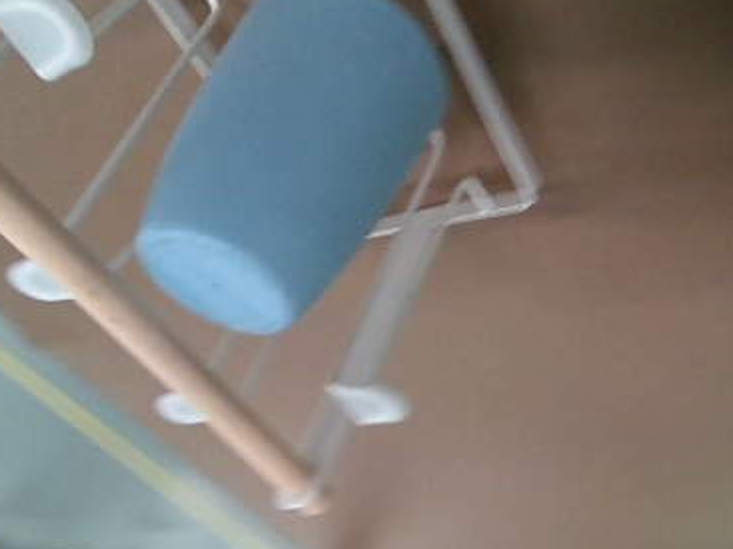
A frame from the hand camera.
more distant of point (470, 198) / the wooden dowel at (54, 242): point (470, 198)
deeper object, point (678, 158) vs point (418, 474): point (418, 474)
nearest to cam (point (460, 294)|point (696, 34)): point (696, 34)
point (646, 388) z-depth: 45.2 centimetres
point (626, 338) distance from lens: 42.6 centimetres
